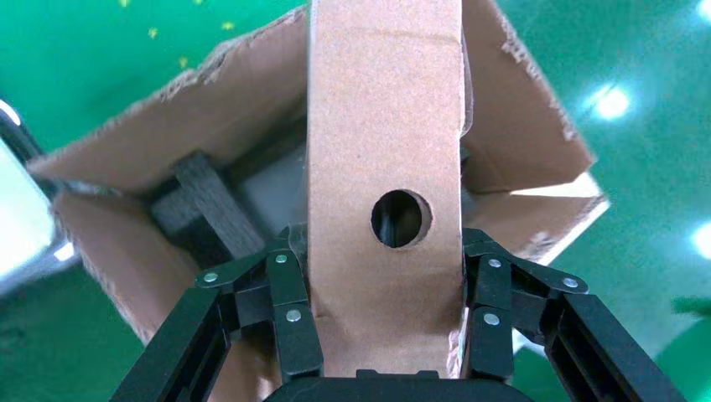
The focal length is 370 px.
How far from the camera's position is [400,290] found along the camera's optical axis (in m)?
0.12

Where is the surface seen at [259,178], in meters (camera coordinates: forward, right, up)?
(0.513, -0.138, 0.037)

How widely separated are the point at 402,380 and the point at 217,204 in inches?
14.62

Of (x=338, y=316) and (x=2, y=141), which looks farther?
(x=2, y=141)

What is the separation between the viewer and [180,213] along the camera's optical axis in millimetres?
408

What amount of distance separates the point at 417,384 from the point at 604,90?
2.298 feet

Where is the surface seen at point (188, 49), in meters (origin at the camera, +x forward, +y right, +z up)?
(0.488, -0.228, 0.209)

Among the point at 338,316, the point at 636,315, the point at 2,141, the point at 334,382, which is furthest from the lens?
the point at 636,315

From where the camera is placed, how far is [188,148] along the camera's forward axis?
37.7 centimetres

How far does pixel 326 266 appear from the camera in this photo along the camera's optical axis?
11.4cm

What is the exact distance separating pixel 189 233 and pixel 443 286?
1.210 ft

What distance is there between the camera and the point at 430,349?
0.386 ft

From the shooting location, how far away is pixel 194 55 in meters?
0.49

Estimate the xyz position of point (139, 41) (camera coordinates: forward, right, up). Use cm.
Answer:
(47.8, -28.8, 21.6)

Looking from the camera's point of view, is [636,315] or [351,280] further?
[636,315]

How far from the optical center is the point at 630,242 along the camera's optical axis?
614 millimetres

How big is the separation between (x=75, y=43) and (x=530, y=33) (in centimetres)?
65.1

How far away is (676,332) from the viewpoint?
0.63m

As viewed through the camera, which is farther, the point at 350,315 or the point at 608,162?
the point at 608,162

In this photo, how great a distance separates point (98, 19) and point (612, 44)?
0.77 m

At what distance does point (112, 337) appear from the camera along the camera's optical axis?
457 millimetres

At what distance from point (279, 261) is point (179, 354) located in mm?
43

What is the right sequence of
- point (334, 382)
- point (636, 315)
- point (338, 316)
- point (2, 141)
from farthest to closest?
point (636, 315) → point (2, 141) → point (338, 316) → point (334, 382)
